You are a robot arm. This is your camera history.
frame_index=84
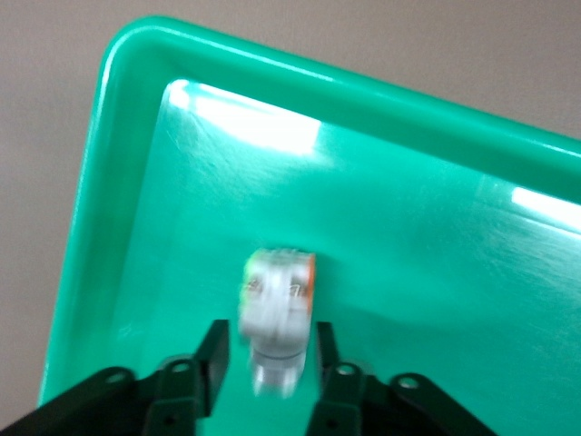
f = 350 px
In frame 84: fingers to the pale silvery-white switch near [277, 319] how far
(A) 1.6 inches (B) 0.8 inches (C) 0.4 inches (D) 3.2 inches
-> B
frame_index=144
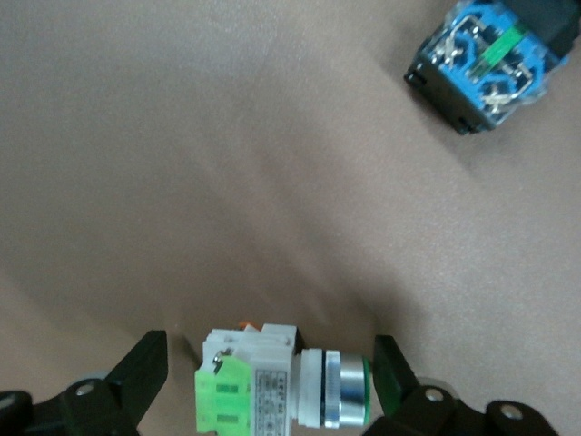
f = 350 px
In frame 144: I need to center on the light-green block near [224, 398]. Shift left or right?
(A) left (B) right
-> A
